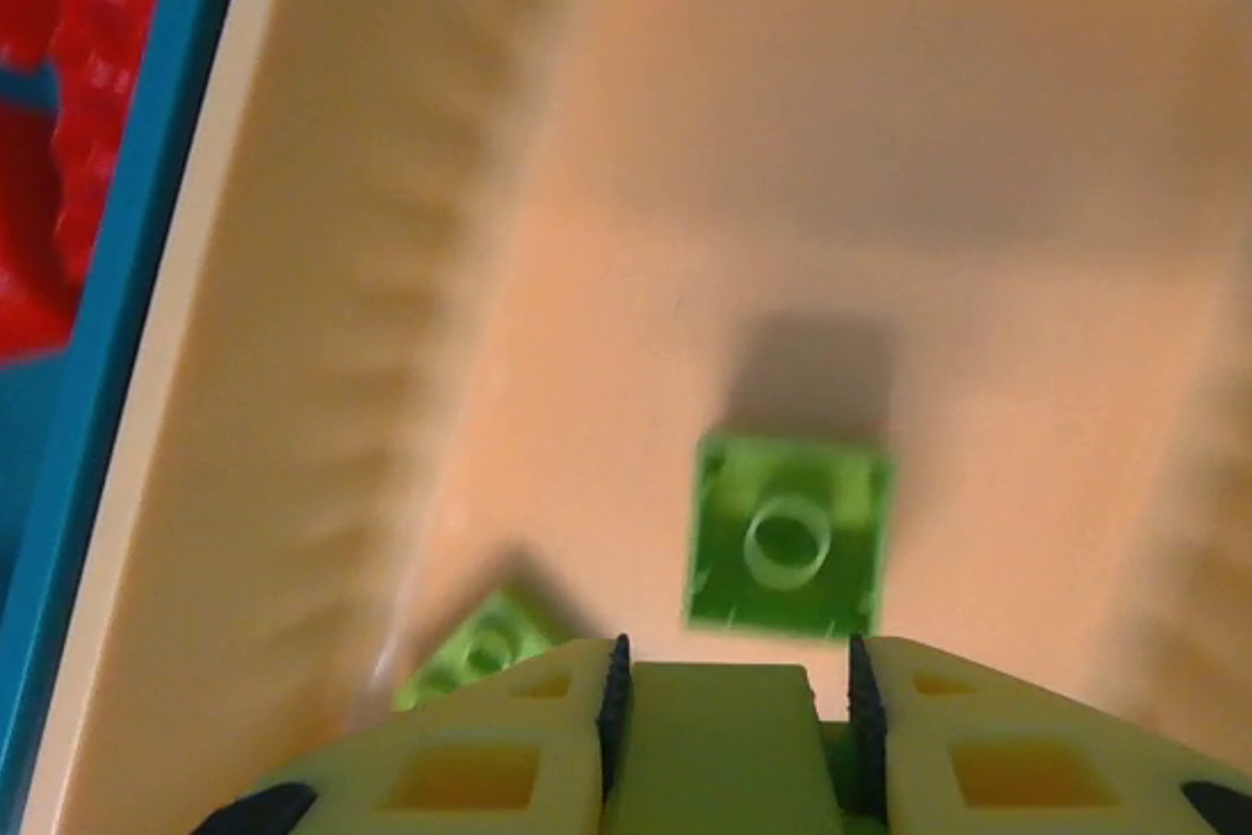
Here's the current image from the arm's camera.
<question>If air were blown at the yellow tub near (1002, 140) from the photo's middle outward, which way would the yellow tub near (1002, 140) be pushed, right or left?
A: left
B: right</question>
<answer>B</answer>
<question>Right or left: which direction should I push the yellow tub near (1002, 140) to widen its gap from the photo's centre line?
A: right
B: left</question>
<answer>A</answer>
